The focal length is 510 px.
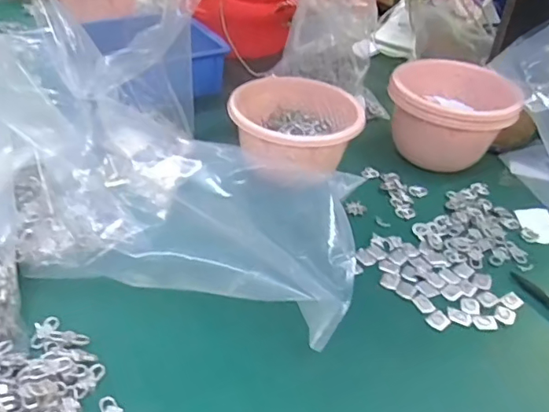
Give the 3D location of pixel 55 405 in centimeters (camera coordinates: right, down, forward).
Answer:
(-15.3, 13.9, 34.2)

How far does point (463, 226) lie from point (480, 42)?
0.444 metres

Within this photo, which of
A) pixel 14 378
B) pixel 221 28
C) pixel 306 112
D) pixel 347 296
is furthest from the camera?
pixel 221 28

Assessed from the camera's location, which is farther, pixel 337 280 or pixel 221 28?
pixel 221 28

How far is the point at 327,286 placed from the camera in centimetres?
45.0

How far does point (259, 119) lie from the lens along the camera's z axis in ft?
2.134

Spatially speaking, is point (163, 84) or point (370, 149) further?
point (370, 149)

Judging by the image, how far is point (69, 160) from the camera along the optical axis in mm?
472

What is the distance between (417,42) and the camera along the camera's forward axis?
958 millimetres

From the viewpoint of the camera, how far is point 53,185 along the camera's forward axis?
0.470m

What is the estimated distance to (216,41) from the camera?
750 millimetres

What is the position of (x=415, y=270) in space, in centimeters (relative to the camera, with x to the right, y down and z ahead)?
(13.9, 6.5, 51.8)

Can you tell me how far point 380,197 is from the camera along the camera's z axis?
0.620 m

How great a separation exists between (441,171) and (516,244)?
164mm

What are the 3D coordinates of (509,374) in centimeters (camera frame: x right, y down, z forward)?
(19.8, 14.3, 44.5)

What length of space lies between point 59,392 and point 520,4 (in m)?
0.857

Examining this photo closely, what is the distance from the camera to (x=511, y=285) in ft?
1.696

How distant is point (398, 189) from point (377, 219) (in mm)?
67

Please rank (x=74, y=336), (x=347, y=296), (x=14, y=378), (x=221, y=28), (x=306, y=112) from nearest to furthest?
(x=14, y=378)
(x=74, y=336)
(x=347, y=296)
(x=306, y=112)
(x=221, y=28)

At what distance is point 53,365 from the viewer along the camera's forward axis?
36.5 cm

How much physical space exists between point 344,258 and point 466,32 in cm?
63.6

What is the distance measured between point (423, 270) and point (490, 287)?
64 millimetres

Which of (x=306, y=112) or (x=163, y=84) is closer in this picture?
(x=163, y=84)
